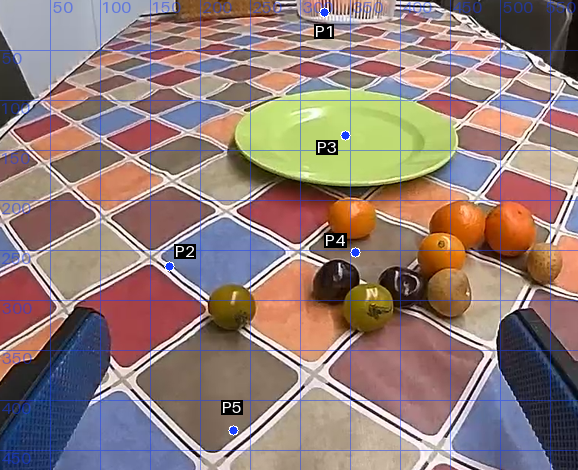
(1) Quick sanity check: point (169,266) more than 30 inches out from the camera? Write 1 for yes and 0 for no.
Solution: 0
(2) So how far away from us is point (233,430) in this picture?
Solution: 8.7 inches.
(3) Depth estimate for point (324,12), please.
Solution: 39.0 inches.
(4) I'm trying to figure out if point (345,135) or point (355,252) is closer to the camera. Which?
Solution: Point (355,252).
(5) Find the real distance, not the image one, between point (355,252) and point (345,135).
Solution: 7.4 inches.
